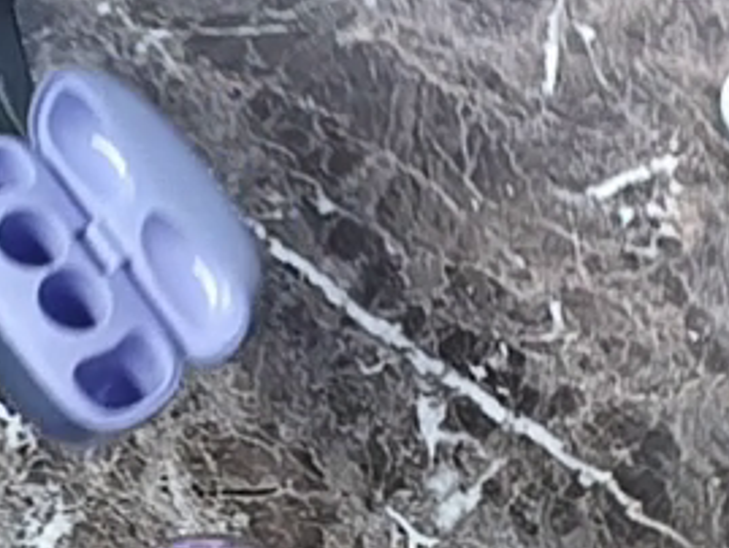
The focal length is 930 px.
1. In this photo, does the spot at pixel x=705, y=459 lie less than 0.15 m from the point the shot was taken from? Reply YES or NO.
NO.
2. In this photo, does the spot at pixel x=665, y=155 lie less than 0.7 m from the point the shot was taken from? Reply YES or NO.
YES.
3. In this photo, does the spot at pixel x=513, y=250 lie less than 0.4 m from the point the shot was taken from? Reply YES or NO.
YES.
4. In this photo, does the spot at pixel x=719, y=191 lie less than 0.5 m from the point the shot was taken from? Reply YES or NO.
YES.
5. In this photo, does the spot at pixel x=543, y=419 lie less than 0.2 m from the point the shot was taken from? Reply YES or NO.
NO.
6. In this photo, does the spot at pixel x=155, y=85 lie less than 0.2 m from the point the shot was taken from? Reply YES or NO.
NO.
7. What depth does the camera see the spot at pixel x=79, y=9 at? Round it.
About 0.43 m from the camera.
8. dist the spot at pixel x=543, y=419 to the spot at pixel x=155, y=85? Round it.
Estimated: 0.22 m.
